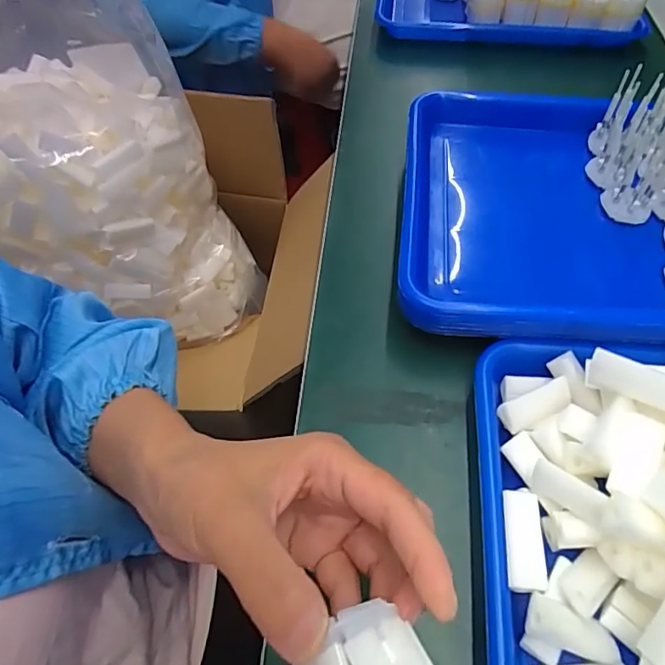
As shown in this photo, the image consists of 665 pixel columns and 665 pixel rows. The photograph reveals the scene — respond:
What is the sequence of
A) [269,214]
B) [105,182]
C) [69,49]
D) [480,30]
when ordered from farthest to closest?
1. [269,214]
2. [69,49]
3. [480,30]
4. [105,182]

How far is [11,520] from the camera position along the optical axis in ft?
0.784

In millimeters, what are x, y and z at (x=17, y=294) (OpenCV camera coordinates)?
(-179, -25, 317)

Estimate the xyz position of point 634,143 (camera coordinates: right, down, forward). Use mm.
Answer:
(258, -161, 394)

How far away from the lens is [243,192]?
2.534 feet

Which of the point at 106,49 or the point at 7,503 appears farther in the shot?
the point at 106,49

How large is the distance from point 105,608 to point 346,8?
3.416 feet

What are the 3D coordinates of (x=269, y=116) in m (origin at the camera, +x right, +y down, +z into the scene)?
(-0.078, -0.284, 0.649)

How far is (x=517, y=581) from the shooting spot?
10.13 inches

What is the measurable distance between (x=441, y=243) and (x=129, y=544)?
0.908 feet

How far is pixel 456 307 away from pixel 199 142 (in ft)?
1.392

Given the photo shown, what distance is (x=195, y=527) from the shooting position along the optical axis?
0.214 m

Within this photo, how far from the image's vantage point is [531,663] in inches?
10.33

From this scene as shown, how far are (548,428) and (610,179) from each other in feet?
0.775

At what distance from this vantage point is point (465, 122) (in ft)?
1.498

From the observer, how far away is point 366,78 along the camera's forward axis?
0.557 m

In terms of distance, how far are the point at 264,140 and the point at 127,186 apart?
0.773 feet

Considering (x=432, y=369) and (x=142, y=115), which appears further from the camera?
(x=142, y=115)

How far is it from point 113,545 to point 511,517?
0.691ft

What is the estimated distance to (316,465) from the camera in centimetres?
22.4

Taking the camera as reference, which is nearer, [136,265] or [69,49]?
[136,265]

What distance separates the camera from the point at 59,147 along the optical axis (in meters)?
0.465

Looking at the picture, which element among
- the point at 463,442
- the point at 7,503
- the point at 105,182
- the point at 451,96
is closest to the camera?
the point at 7,503
